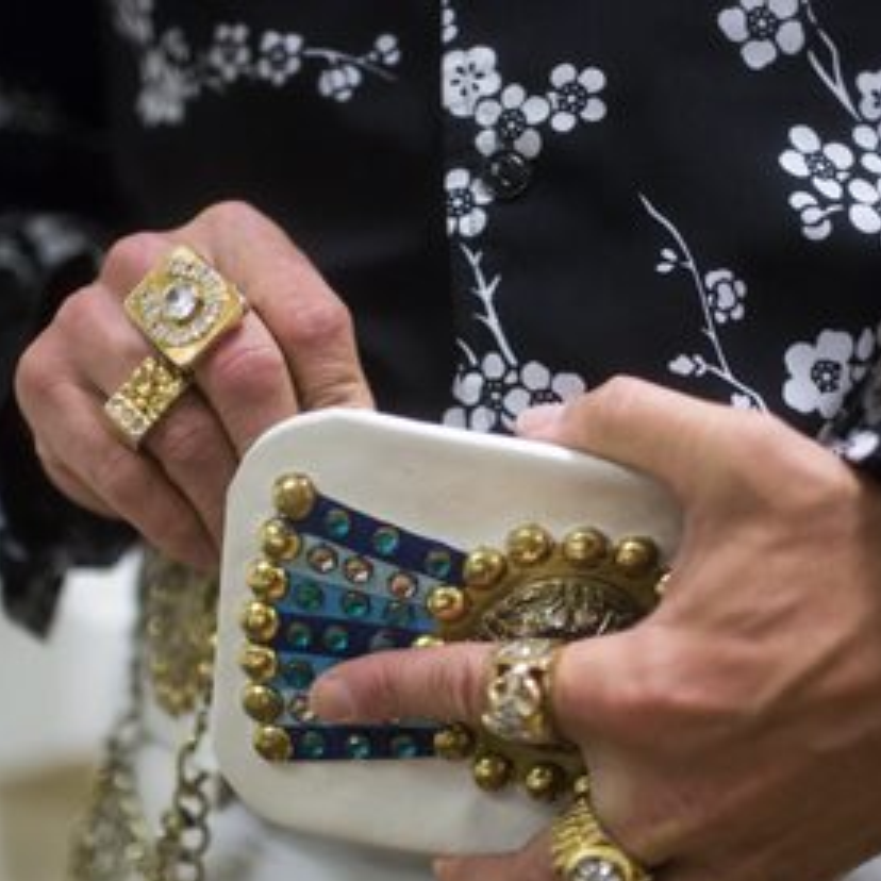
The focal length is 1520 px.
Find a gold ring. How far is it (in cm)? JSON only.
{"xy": [183, 308], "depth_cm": 44.1}
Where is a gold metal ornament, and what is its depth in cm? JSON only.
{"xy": [544, 611], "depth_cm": 41.5}
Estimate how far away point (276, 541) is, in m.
0.419
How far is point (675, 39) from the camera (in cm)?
45.4
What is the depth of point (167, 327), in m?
0.441
